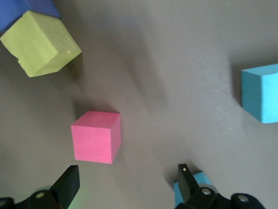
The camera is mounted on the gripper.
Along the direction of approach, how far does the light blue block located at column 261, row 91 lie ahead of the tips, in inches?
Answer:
1.4 inches
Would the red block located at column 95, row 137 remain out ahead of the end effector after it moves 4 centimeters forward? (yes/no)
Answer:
yes
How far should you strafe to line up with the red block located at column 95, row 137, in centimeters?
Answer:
5.2 centimeters to the left
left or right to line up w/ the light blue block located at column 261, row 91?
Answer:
right
